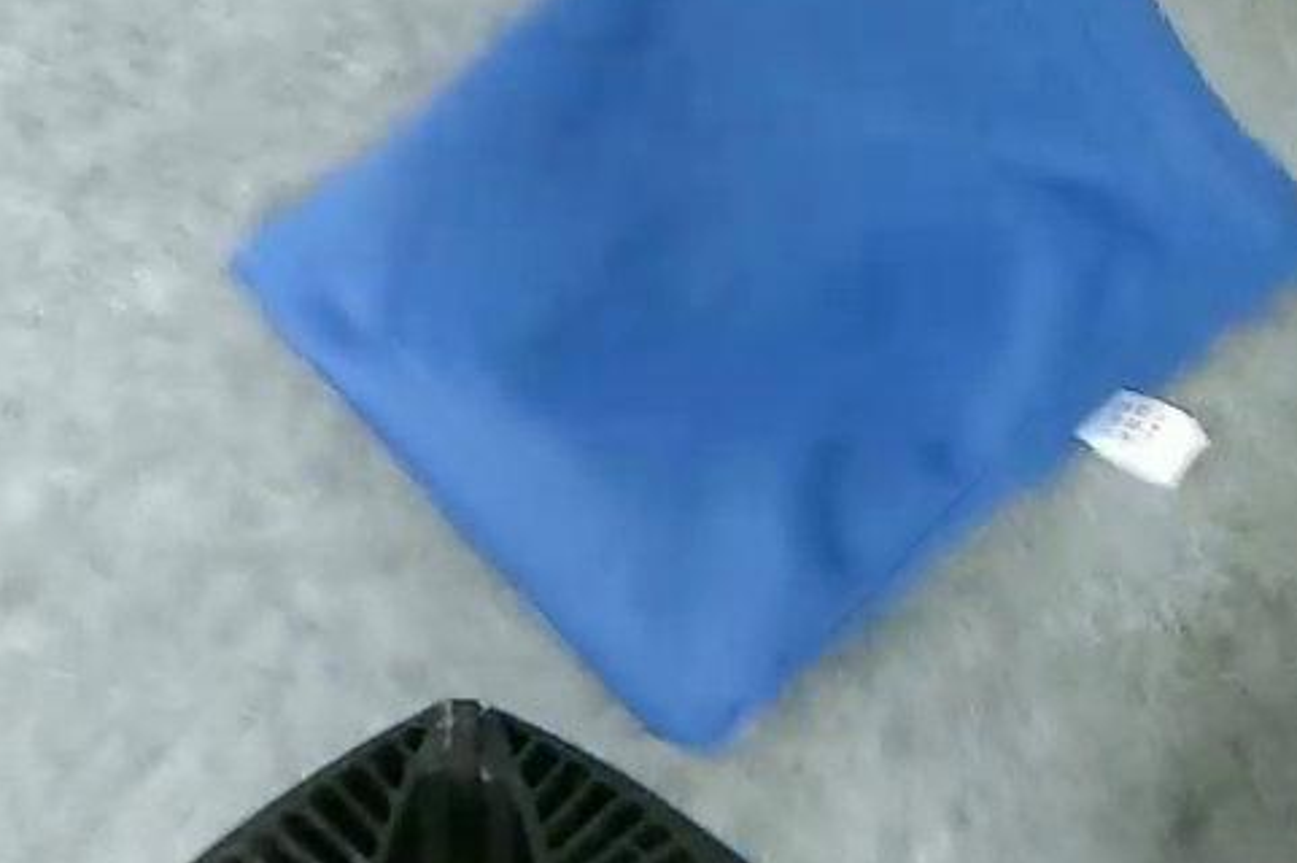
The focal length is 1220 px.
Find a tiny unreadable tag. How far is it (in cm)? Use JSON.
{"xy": [1144, 438], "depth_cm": 26.3}
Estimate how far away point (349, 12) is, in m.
0.264
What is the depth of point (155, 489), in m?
0.260
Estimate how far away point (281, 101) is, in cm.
26.3
